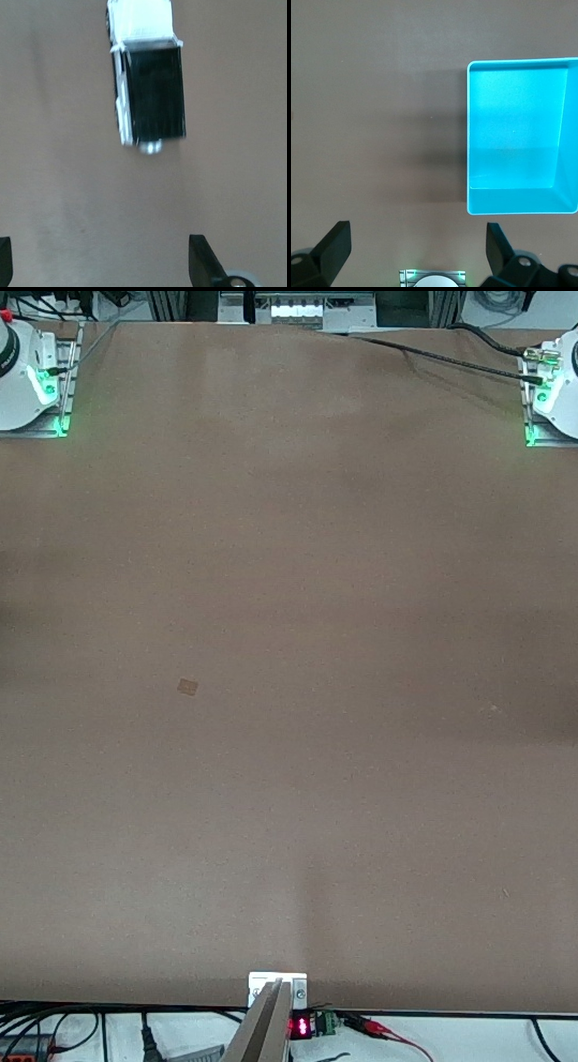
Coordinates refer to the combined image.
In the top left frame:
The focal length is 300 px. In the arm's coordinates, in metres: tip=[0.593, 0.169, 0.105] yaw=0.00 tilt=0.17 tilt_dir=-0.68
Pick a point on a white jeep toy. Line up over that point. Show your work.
White jeep toy: at (147, 67)
Where the gripper would land: (93, 174)
Error right in the picture: about 0.040 m
Error up in the picture: about 0.094 m
Picture right, in the arm's axes = (cos(yaw), sin(yaw)) = (cos(0.00), sin(0.00)) = (1.000, 0.000)
Picture up, in the arm's axes = (-sin(yaw), cos(yaw)) = (0.000, 1.000)
Move = error right * picture right + error up * picture up = 0.040 * (1.000, 0.000) + 0.094 * (0.000, 1.000) = (0.040, 0.094) m
Goal = tip + move = (0.593, 0.169) + (0.040, 0.094) = (0.633, 0.263) m
Length of the move = sqrt(0.040^2 + 0.094^2) = 0.102 m
Lined up before the move (within 0.02 m)? 0.102 >= 0.02, so no
